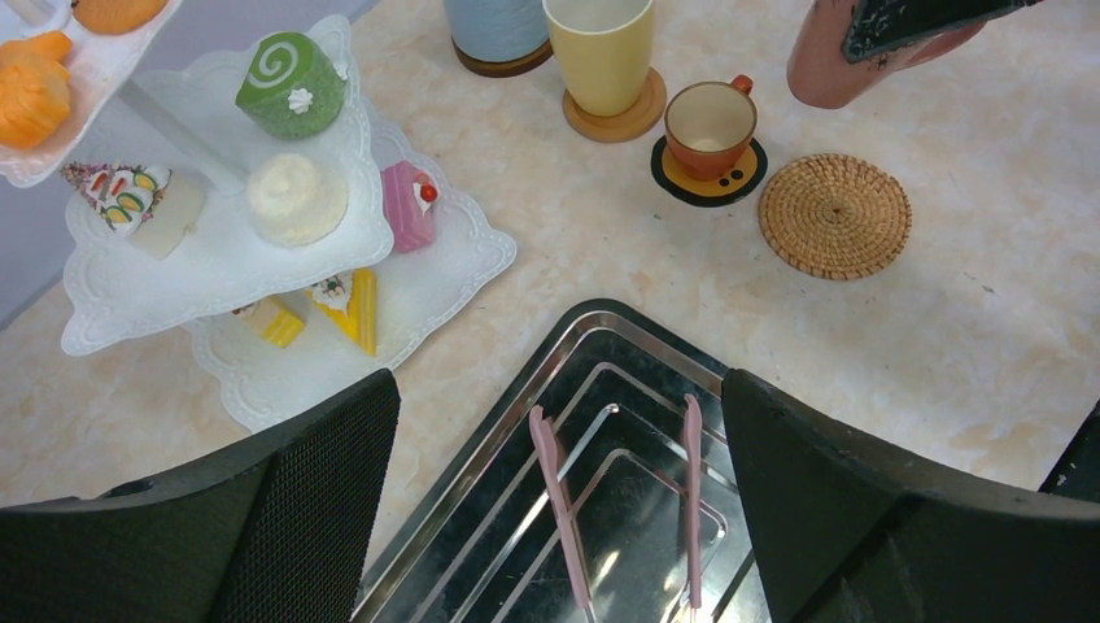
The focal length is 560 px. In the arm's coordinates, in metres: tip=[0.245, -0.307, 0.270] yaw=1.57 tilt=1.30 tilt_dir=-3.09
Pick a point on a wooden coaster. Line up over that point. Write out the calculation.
Wooden coaster: at (834, 204)
Going straight down, the gripper lands at: (620, 494)
Error right in the image ≈ 0.171 m
Error up in the image ≈ 0.207 m
Image right, in the arm's axes = (cos(yaw), sin(yaw)) = (cos(1.57), sin(1.57)) = (0.001, 1.000)
Image up, in the arm's axes = (-sin(yaw), cos(yaw)) = (-1.000, 0.001)
Move = error right · image right + error up · image up = 0.171 · (0.001, 1.000) + 0.207 · (-1.000, 0.001) = (-0.207, 0.171) m
Goal = tip + move = (0.245, -0.307) + (-0.207, 0.171) = (0.038, -0.136) m
Length of the move = √((-0.207)² + 0.171²) = 0.268 m
Already lined up (within 0.02 m)? 0.268 ≥ 0.02, so no
